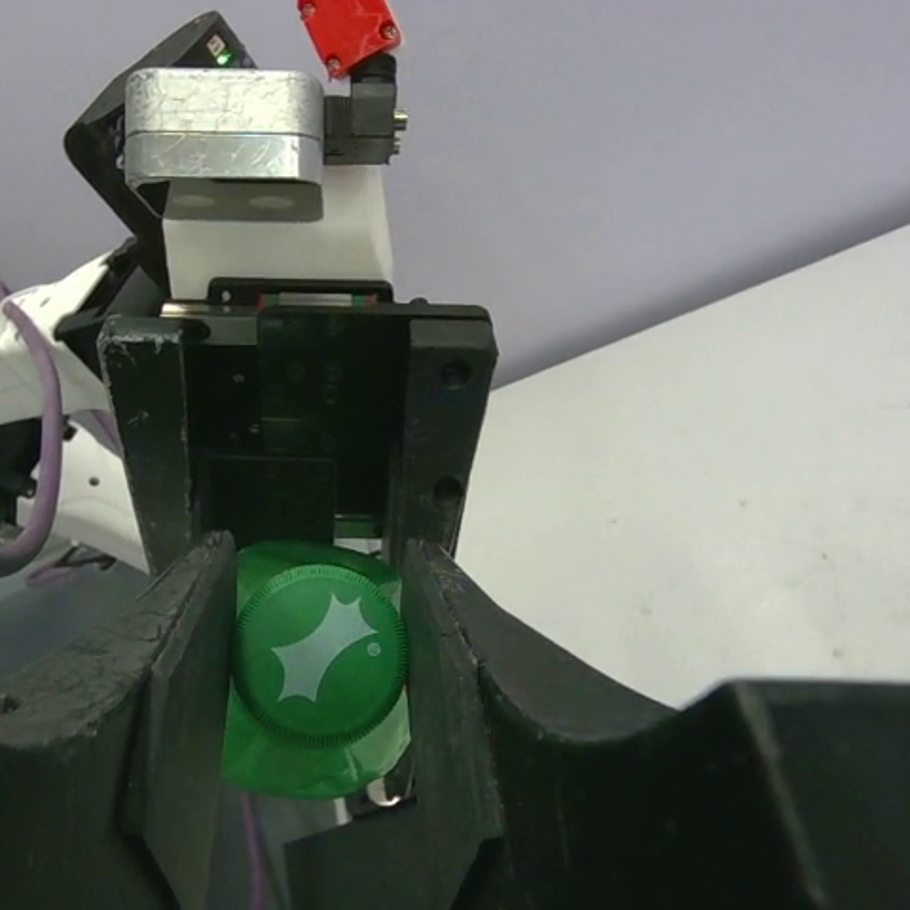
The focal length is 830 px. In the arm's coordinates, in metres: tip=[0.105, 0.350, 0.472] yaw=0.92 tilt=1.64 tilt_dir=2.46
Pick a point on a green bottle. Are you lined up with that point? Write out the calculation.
Green bottle: pixel (315, 728)
Going straight down, the gripper lands: below the picture
Offset right in the picture ~ -0.001 m
Offset up in the picture ~ -0.031 m (measured in the arm's xy plane; from this camera angle, the point appears above the landing spot)
Picture right, in the arm's axes = (cos(yaw), sin(yaw)) = (cos(0.92), sin(0.92)) = (0.606, 0.796)
Picture up, in the arm's axes = (-sin(yaw), cos(yaw)) = (-0.796, 0.606)
Move = offset right * picture right + offset up * picture up = -0.001 * (0.606, 0.796) + (-0.031) * (-0.796, 0.606) = (0.024, -0.020) m
Goal = tip + move = (0.105, 0.350) + (0.024, -0.020) = (0.129, 0.330) m
Distance to move = sqrt(0.024**2 + (-0.020)**2) = 0.031 m
Lined up (within 0.02 m)? 0.031 >= 0.02, so no
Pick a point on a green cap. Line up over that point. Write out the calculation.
Green cap: pixel (321, 639)
Going straight down, the gripper lands: below the picture
Offset right in the picture ~ 0.002 m
Offset up in the picture ~ -0.020 m (measured in the arm's xy plane; from this camera angle, the point appears above the landing spot)
Picture right, in the arm's axes = (cos(yaw), sin(yaw)) = (cos(0.92), sin(0.92)) = (0.606, 0.796)
Picture up, in the arm's axes = (-sin(yaw), cos(yaw)) = (-0.796, 0.606)
Move = offset right * picture right + offset up * picture up = 0.002 * (0.606, 0.796) + (-0.020) * (-0.796, 0.606) = (0.017, -0.011) m
Goal = tip + move = (0.105, 0.350) + (0.017, -0.011) = (0.122, 0.339) m
Distance to move = sqrt(0.017**2 + (-0.011)**2) = 0.02025 m
Already lined up (within 0.02 m)? 0.02025 >= 0.02, so no
